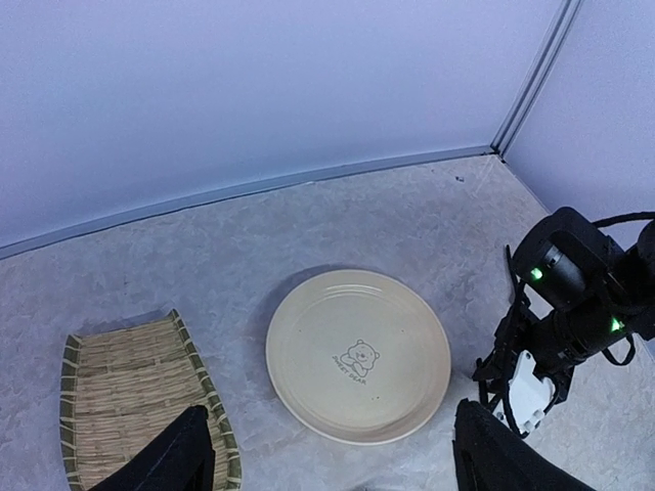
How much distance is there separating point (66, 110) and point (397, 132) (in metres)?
0.509

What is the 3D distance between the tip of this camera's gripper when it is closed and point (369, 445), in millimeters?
277

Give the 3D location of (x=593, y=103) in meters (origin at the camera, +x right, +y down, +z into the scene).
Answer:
(0.509, -0.273, 0.527)

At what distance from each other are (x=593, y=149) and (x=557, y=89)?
14.5cm

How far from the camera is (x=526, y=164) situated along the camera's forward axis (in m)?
0.723

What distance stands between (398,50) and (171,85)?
1.030 ft

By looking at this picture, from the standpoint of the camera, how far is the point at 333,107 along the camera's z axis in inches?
19.75

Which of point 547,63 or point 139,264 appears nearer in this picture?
point 139,264

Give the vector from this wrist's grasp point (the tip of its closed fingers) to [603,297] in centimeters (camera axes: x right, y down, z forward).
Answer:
(21.4, -1.1, 13.1)

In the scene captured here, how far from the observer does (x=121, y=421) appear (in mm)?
282

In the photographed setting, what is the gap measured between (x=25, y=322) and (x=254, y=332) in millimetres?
292

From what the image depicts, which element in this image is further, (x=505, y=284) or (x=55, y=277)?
(x=505, y=284)

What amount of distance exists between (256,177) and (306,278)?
0.661ft

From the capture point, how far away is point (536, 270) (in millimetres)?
250

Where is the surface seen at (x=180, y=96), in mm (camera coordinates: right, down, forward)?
(-177, -179, 384)

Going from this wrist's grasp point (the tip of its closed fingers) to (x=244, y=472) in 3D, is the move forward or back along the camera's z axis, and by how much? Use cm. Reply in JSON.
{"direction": "forward", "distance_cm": 19.4}

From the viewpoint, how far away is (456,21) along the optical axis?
452mm

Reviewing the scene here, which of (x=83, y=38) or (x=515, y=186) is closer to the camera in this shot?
(x=83, y=38)

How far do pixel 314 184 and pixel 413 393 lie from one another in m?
0.331

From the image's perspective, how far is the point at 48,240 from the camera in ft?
1.337

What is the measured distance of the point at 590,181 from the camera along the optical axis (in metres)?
0.584

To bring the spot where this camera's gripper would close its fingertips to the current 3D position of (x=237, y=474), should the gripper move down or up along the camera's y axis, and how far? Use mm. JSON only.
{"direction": "down", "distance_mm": 142}

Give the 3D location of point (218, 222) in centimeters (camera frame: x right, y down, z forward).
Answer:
(-14.6, -3.1, 46.7)

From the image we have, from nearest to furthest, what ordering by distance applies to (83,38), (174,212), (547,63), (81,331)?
(83,38) → (81,331) → (174,212) → (547,63)

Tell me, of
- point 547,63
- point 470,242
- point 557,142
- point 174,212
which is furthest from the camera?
point 557,142

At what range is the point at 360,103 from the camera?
51.7 centimetres

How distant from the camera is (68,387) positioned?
10.61 inches
